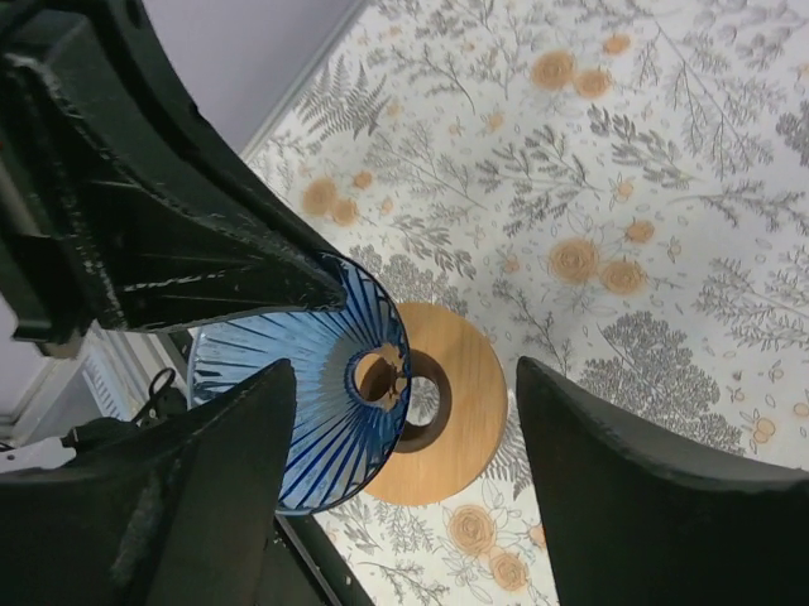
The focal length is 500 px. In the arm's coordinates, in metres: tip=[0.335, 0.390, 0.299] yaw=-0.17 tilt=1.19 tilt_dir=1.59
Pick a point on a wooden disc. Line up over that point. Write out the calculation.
Wooden disc: pixel (439, 457)
Spot straight below the gripper: (561, 419)
Offset right in the image ≈ -0.046 m
Offset up in the image ≈ -0.026 m
Image right, in the arm's axes = (cos(yaw), sin(yaw)) = (cos(-0.17), sin(-0.17)) = (0.986, -0.169)
Image up, in the arm's axes = (-sin(yaw), cos(yaw)) = (0.169, 0.986)
Move = offset right × image right + offset up × image up = -0.046 × (0.986, -0.169) + (-0.026) × (0.169, 0.986) = (-0.050, -0.018) m
Goal = tip + move = (0.335, 0.390) + (-0.050, -0.018) = (0.285, 0.372) m
Distance to move = √((-0.050)² + (-0.018)²) = 0.053 m
Lined up already (within 0.02 m)? 0.053 ≥ 0.02, so no
